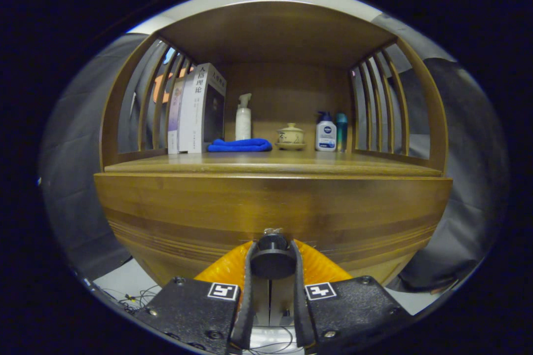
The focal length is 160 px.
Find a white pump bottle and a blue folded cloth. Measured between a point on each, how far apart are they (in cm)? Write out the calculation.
White pump bottle: pixel (243, 119), depth: about 40.8 cm
Blue folded cloth: pixel (240, 145), depth: about 33.8 cm
Offset in the image plane: about 10.8 cm
Depth offset = 40.8 - 33.8 = 7.0 cm
Straight-line distance = sqrt(offset in the image plane^2 + depth offset^2) = sqrt(10.8^2 + 7.0^2) = 12.9 cm
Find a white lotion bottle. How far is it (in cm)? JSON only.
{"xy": [325, 132], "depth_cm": 43.1}
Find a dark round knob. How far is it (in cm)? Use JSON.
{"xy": [273, 257], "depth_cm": 10.5}
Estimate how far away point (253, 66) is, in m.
0.401
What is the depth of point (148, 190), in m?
0.137
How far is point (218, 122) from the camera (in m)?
0.403
